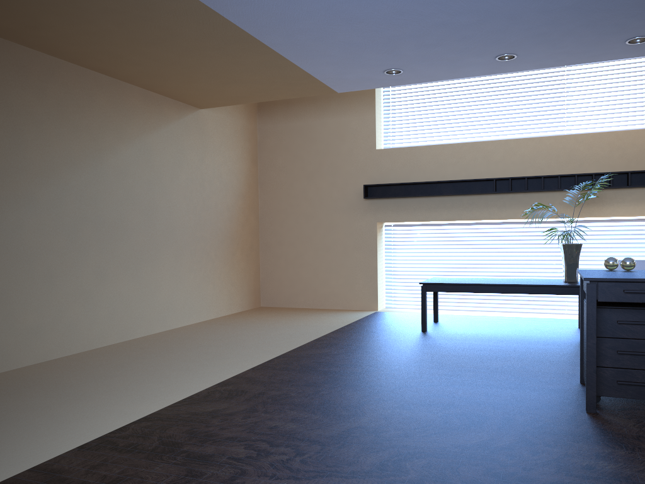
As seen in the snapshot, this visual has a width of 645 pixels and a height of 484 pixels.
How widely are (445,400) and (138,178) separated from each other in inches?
181

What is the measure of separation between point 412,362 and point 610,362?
183 centimetres

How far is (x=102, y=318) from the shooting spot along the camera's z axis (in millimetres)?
6203

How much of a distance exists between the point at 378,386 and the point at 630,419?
1745mm

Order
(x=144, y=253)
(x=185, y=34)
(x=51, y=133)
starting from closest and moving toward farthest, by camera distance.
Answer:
1. (x=185, y=34)
2. (x=51, y=133)
3. (x=144, y=253)

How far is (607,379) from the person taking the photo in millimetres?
3800

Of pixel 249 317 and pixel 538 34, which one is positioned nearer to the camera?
pixel 538 34

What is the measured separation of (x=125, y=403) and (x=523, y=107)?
6891mm

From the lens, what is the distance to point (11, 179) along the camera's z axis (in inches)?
203

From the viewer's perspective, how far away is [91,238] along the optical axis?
606 centimetres

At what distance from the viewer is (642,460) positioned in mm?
2891

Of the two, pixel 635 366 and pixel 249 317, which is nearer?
pixel 635 366

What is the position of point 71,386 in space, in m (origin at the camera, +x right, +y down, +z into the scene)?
(-2.05, 1.05, 4.55)

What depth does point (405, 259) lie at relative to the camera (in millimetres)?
8978

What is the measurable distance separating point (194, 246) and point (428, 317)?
3462 mm

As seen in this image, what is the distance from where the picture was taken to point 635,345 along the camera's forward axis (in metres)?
3.73

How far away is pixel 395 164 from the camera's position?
28.3 feet

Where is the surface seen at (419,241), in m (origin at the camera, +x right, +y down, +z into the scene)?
(1.54, -0.25, 8.89)

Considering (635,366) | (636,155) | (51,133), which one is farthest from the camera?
(636,155)

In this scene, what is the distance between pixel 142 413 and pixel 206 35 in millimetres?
3336

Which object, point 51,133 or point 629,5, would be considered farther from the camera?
point 51,133

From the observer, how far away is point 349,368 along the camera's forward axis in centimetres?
498

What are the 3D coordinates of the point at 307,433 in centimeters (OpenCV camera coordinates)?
(-9, 106, 337)
